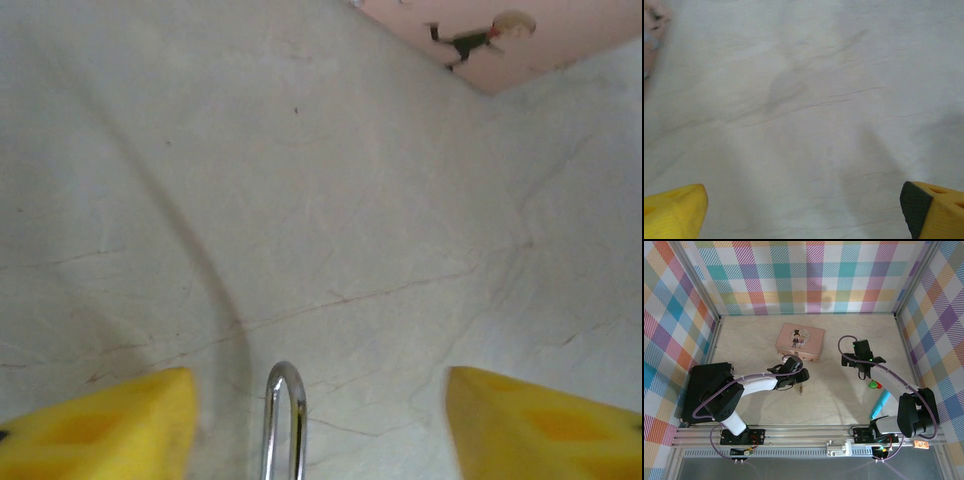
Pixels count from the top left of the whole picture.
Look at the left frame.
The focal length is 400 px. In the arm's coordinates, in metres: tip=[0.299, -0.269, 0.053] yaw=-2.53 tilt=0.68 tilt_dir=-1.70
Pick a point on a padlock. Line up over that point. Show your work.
Padlock: at (284, 420)
Going straight down, the gripper lands at: (269, 358)
Gap right in the picture ≈ 0.006 m
Gap up in the picture ≈ -0.020 m
Picture right, in the arm's axes = (cos(yaw), sin(yaw)) = (cos(-2.53), sin(-2.53)) = (-0.819, -0.574)
Picture up, in the arm's axes = (-sin(yaw), cos(yaw)) = (0.574, -0.819)
Move = gap right * picture right + gap up * picture up = 0.006 * (-0.819, -0.574) + (-0.020) * (0.574, -0.819) = (-0.016, 0.013) m
Target = tip + move = (0.299, -0.269) + (-0.016, 0.013) = (0.283, -0.256) m
Distance to move = sqrt((-0.016)^2 + 0.013^2) = 0.021 m
Already lined up (within 0.02 m)? 0.021 >= 0.02, so no
